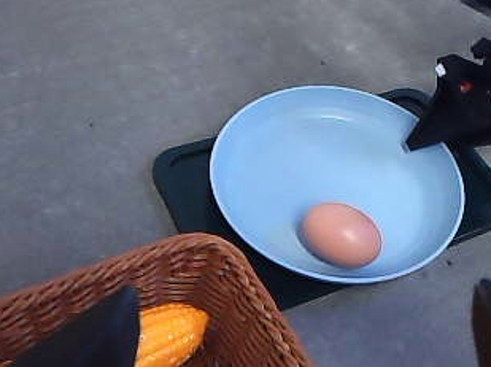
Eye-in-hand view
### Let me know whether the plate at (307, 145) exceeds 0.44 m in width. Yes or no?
no

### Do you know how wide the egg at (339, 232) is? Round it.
0.06 m

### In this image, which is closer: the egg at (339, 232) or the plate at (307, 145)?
the egg

